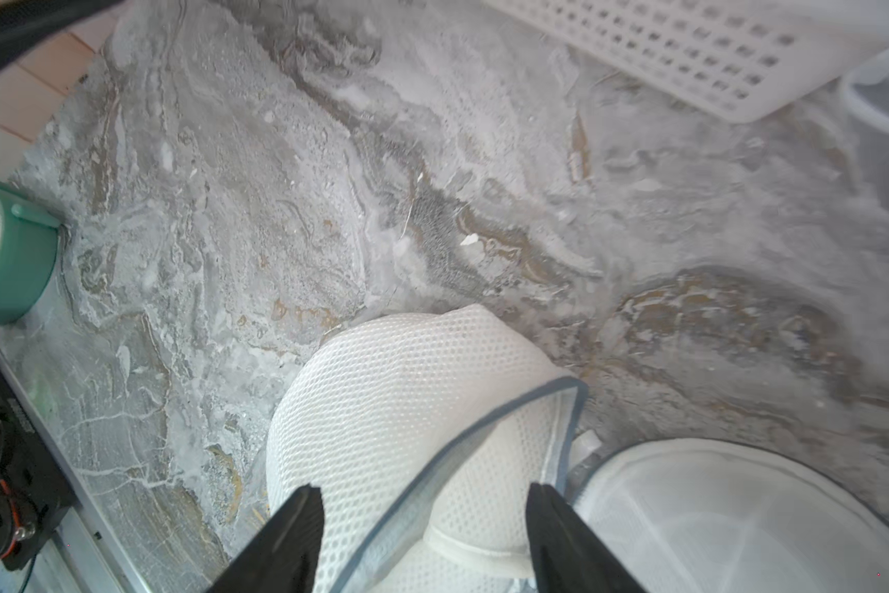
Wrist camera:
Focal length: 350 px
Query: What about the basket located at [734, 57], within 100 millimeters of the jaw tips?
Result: No.
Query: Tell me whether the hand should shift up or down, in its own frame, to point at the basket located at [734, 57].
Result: Up.
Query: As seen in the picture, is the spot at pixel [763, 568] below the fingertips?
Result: Yes.
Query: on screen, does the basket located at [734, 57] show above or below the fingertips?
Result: Above.
